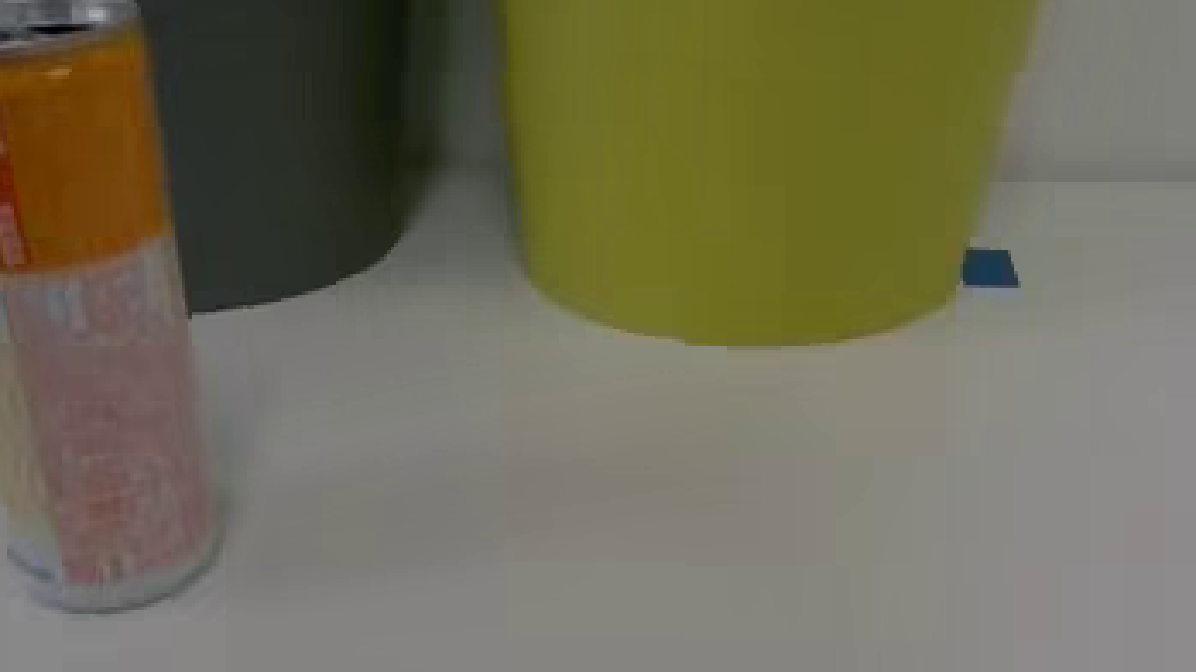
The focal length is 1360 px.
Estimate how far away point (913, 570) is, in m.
0.325
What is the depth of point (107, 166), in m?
0.270
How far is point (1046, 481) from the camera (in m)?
0.358
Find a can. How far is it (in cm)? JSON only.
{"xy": [35, 156], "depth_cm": 26.2}
